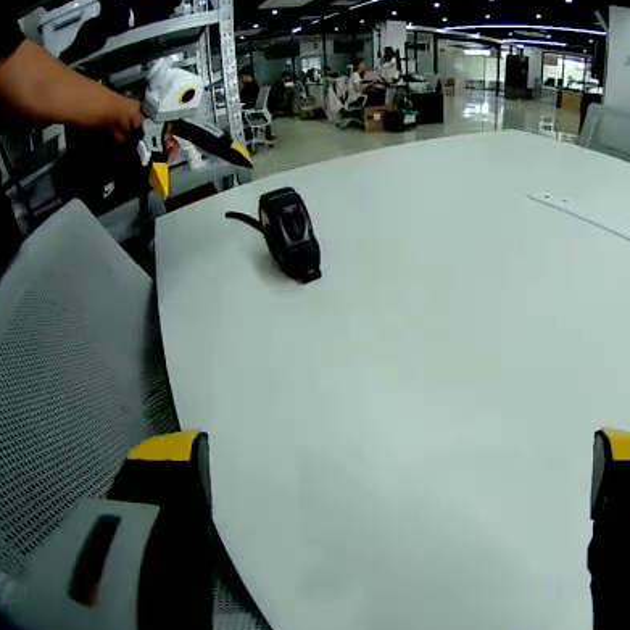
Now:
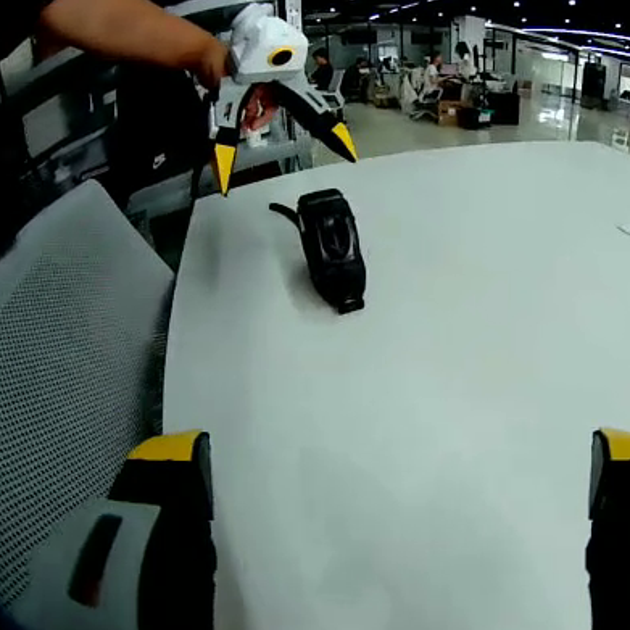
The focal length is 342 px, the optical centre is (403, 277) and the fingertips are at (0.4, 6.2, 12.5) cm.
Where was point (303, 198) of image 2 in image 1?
[264, 197]
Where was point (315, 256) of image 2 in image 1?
[279, 242]
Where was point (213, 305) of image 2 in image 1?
[195, 297]
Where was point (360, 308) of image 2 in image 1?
[318, 278]
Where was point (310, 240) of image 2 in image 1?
[273, 230]
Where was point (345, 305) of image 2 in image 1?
[307, 276]
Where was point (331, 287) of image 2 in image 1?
[294, 264]
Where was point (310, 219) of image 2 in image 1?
[272, 212]
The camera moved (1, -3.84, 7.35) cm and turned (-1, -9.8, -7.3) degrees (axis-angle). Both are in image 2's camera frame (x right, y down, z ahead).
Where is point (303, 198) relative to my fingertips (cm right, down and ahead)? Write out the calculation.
Same point in image 1: (264, 197)
Lens distortion: too large to triangulate
Depth ≈ 29.2 cm
Right of the camera ≈ -8.9 cm
Down from the camera ≈ -7.0 cm
From the fingertips = (right, down, depth) - fingertips = (-8.9, -7.0, 29.2) - (0.4, 6.2, 12.5) = (-9.3, -13.2, 16.7) cm
Is that point where the fingertips would close? no
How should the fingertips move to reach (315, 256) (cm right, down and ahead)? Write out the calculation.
Same point in image 1: (279, 242)
Lens distortion: too large to triangulate
Depth ≈ 28.3 cm
Right of the camera ≈ -7.5 cm
Down from the camera ≈ -1.7 cm
From the fingertips = (right, down, depth) - fingertips = (-7.5, -1.7, 28.3) - (0.4, 6.2, 12.5) = (-7.9, -7.9, 15.8) cm
Is that point where the fingertips would close? no
